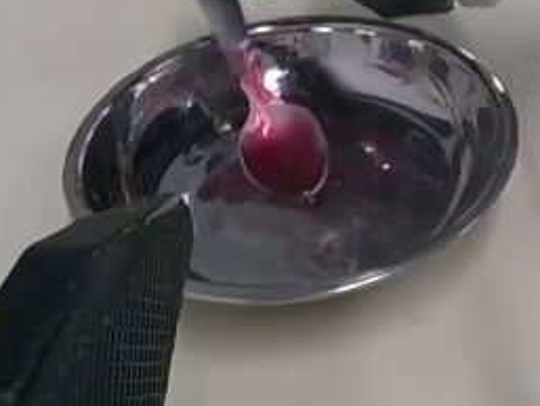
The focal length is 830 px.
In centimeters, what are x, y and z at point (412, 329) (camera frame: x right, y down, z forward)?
(3.9, 3.4, 22.5)

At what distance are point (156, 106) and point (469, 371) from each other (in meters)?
0.139

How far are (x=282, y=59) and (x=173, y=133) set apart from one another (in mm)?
46

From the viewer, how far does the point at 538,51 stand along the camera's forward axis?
316mm

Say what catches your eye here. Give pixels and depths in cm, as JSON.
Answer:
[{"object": "spoon", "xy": [270, 106], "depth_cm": 28.4}]

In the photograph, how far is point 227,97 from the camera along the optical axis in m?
0.295

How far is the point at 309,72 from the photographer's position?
294 mm

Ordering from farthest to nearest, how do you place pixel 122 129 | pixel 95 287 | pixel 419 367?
pixel 122 129 > pixel 419 367 > pixel 95 287

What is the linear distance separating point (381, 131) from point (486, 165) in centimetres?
4.7

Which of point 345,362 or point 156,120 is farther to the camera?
point 156,120

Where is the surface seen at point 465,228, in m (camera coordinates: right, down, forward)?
(0.052, 0.007, 0.220)

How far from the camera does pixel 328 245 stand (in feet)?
0.812

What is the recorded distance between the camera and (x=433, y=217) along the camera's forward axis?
246 mm

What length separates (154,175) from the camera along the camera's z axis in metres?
0.277

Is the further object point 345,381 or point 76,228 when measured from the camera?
point 345,381

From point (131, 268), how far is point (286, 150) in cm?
18.9

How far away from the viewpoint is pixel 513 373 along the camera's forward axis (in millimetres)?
209

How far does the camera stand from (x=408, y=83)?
0.280m
